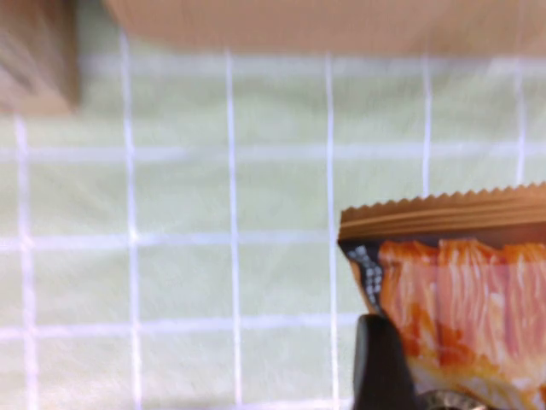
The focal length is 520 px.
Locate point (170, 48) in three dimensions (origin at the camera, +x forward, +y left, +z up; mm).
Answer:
(247, 48, 80)

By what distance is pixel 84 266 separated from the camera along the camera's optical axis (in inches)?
9.63

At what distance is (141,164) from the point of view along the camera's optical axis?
0.808 ft

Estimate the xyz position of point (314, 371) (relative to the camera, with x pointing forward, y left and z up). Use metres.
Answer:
(0.253, -0.021, -0.075)

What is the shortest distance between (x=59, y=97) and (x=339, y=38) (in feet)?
0.40

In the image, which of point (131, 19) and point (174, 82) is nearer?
point (131, 19)

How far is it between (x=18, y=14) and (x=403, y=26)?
0.14 m

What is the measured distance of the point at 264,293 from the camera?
0.25 m

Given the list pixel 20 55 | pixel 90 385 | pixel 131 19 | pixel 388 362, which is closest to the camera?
pixel 388 362

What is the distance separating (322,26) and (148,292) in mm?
143

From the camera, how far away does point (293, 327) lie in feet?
0.83

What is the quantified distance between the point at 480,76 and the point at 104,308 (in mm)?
216

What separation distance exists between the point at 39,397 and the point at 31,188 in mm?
97

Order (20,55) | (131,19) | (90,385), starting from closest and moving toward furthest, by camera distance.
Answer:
(20,55) → (131,19) → (90,385)

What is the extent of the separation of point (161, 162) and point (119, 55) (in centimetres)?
5.4

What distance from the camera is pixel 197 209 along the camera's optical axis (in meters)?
0.25

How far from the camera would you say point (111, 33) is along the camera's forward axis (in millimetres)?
245

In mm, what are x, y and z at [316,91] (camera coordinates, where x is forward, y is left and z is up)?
(253, -22, 61)

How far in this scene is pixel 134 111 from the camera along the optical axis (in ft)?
0.81

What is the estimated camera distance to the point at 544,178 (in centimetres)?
26.3

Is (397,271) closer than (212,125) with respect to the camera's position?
Yes

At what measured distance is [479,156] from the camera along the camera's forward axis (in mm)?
260

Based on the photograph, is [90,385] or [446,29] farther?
[90,385]
